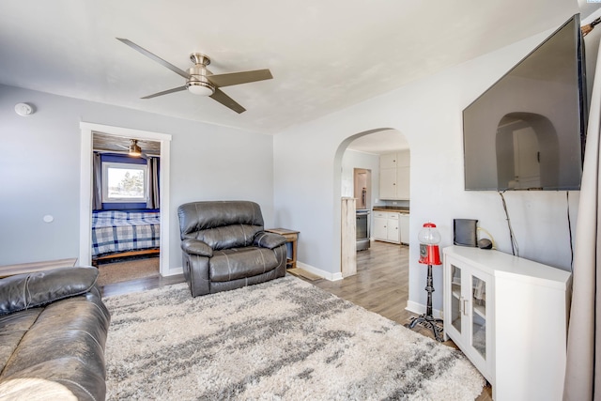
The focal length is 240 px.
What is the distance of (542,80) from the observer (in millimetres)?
1369

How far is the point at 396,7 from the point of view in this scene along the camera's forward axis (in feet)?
5.19

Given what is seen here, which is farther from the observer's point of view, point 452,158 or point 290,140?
point 290,140

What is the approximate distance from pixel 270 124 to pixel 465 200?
3.14 meters

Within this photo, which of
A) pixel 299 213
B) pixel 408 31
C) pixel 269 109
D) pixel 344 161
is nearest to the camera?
pixel 408 31

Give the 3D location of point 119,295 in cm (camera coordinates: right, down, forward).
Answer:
(-217, 114, 291)

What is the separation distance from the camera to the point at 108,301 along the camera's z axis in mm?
2697

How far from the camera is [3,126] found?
9.02 ft

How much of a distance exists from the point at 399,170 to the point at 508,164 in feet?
16.5

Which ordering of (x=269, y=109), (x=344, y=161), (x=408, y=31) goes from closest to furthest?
(x=408, y=31)
(x=269, y=109)
(x=344, y=161)

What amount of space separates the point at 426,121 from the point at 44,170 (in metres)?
4.44

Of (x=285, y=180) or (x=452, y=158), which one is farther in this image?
(x=285, y=180)

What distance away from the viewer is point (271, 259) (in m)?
3.31

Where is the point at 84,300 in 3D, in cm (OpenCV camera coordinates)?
(-136, 63, 154)

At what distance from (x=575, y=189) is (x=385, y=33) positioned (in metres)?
1.54

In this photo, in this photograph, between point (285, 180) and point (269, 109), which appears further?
point (285, 180)

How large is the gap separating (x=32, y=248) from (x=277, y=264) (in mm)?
2936

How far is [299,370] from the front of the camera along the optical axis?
1.64 metres

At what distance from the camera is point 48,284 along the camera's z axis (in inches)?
59.7

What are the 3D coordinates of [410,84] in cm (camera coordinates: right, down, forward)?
(119, -124, 261)

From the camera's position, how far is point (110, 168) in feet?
20.6

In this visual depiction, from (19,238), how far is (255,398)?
3.42 m

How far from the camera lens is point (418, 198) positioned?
8.42 feet
